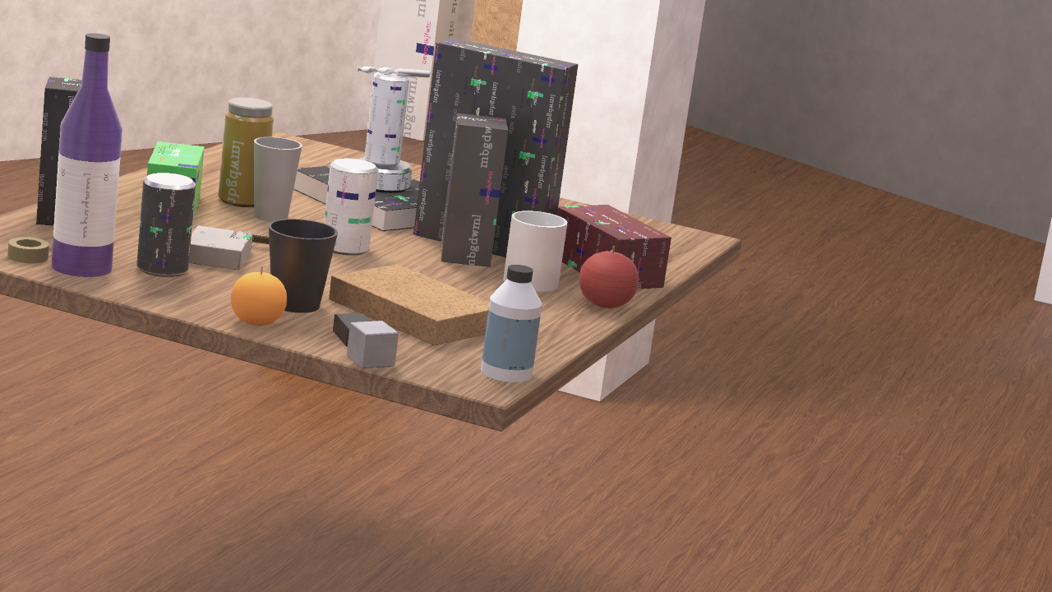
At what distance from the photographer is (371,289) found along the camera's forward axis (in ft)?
8.69

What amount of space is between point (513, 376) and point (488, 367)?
0.104 feet

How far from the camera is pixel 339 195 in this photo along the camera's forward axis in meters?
2.86

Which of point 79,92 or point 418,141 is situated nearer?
point 79,92

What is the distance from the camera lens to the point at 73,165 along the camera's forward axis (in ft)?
8.56

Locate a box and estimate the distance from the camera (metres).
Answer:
[528,117], 2.915 metres

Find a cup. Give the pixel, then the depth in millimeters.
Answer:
[274, 176], 2969 millimeters

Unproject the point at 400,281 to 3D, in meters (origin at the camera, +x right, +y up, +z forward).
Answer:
(-0.161, 0.018, 2.697)

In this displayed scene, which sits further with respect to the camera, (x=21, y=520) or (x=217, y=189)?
(x=21, y=520)

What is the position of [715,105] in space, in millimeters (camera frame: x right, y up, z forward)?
(607, 610, 6742)

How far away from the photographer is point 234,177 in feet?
9.94

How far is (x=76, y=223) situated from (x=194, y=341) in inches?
9.25

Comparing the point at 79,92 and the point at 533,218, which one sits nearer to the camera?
the point at 79,92

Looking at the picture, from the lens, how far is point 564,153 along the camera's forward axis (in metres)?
2.96

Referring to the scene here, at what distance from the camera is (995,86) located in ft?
19.67

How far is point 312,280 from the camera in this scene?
261.4 centimetres

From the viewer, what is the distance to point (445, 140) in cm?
297.2

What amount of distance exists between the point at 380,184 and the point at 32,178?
236.4 centimetres

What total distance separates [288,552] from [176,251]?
829mm
